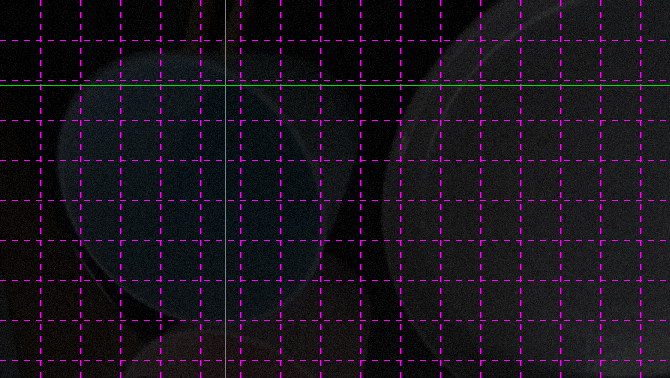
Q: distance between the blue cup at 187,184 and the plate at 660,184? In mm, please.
A straight line from the blue cup at 187,184 to the plate at 660,184 would be 168 millimetres long.

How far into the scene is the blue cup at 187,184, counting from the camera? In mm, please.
Measured from the camera, the blue cup at 187,184 is 203 millimetres away.

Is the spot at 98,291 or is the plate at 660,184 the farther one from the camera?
Of the two, the spot at 98,291 and the plate at 660,184, the farther is the spot at 98,291.

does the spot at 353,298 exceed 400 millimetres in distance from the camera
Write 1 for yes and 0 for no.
0

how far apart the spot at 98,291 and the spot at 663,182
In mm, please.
The spot at 663,182 lies at a distance from the spot at 98,291 of about 258 millimetres.

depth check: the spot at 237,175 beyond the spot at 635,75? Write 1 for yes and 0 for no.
1

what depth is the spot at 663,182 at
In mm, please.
The spot at 663,182 is at a depth of 199 millimetres.

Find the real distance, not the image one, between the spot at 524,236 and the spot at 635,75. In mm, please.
The real-world distance between the spot at 524,236 and the spot at 635,75 is approximately 71 millimetres.

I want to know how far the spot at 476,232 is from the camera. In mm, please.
The scene depth at the spot at 476,232 is 225 millimetres.

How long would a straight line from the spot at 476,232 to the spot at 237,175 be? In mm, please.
The estimated distance from the spot at 237,175 to the spot at 476,232 is 96 millimetres.

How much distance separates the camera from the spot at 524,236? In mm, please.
The spot at 524,236 has a depth from the camera of 221 millimetres.

